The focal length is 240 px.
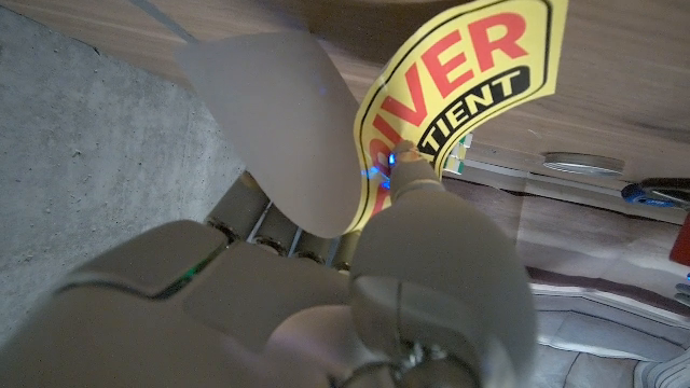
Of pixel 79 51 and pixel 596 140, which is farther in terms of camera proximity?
pixel 79 51

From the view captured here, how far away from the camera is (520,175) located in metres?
0.625

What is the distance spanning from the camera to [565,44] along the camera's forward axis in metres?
0.118

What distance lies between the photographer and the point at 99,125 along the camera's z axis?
0.375 m

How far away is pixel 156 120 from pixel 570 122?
0.637 metres

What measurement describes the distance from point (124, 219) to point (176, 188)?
13.7cm

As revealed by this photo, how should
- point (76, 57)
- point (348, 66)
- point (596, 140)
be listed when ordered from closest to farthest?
point (348, 66) < point (596, 140) < point (76, 57)

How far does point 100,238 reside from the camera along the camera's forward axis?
1.352 ft

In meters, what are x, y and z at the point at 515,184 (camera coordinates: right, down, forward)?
(0.458, -0.036, 0.625)

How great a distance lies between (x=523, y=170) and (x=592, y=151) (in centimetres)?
35.9

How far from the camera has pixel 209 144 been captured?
67.3 cm

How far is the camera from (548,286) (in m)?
0.596

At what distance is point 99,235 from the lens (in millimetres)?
409

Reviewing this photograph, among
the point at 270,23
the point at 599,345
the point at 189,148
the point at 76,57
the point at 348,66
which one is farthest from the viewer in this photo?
the point at 599,345

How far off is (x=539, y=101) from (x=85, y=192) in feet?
1.927

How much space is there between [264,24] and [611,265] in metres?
0.871

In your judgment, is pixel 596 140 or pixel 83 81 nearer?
pixel 596 140

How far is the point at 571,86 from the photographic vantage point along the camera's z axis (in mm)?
154

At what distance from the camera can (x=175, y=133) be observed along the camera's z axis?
535 millimetres

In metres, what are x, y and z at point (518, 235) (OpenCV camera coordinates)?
(0.451, 0.084, 0.607)

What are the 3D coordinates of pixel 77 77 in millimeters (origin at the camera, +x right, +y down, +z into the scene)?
(-367, -158, 333)

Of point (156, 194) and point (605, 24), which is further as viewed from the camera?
point (156, 194)

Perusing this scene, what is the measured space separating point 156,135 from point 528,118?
2.007ft
